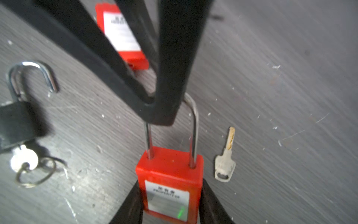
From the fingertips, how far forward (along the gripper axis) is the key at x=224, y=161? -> 3.3 centimeters more.
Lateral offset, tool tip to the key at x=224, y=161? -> Around 5.7 centimeters right.
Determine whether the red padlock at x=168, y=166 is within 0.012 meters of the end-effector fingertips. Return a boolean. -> false
